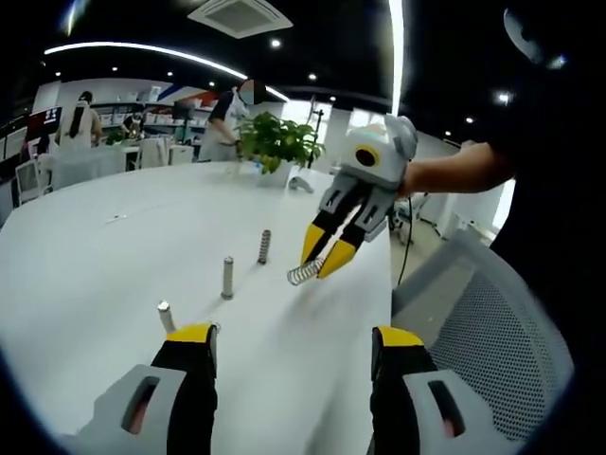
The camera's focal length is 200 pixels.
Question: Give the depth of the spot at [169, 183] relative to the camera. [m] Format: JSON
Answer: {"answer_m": 0.632}

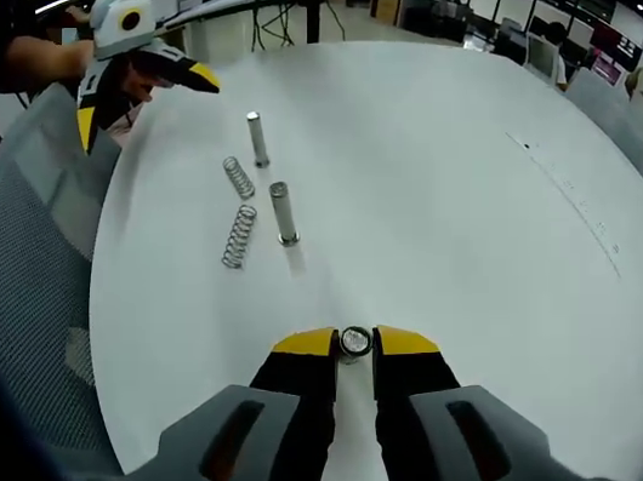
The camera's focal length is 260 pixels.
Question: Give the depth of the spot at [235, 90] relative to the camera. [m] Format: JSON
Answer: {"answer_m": 0.359}

